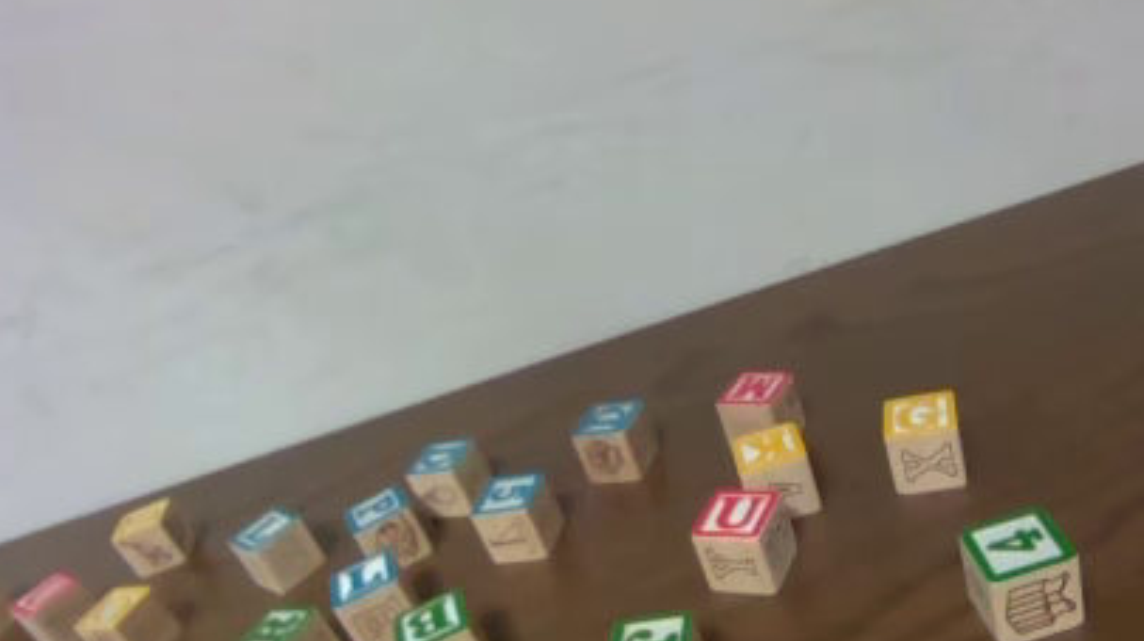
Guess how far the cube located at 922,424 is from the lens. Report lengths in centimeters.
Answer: I'd estimate 38.2 centimeters.
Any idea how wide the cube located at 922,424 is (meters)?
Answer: Looks like 0.028 meters.
